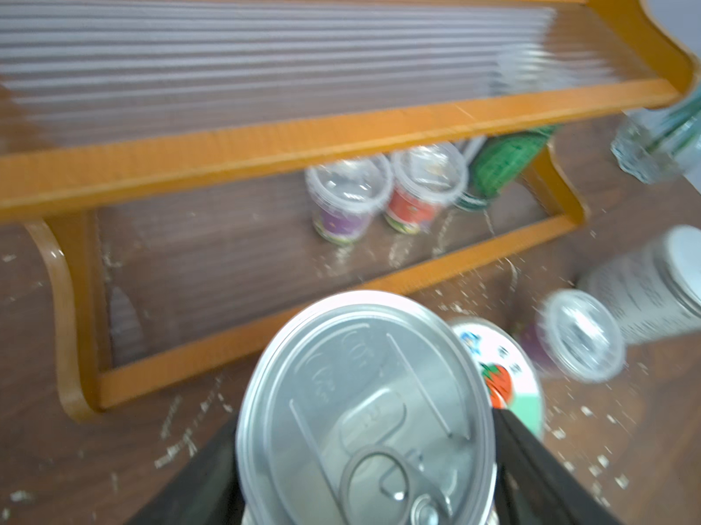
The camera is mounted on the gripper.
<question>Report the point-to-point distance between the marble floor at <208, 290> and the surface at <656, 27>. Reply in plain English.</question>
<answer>I don't see the marble floor anywhere in the frame.</answer>
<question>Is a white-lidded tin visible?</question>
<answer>Yes</answer>
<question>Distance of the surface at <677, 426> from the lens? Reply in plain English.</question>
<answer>0.282 m, roughly.</answer>
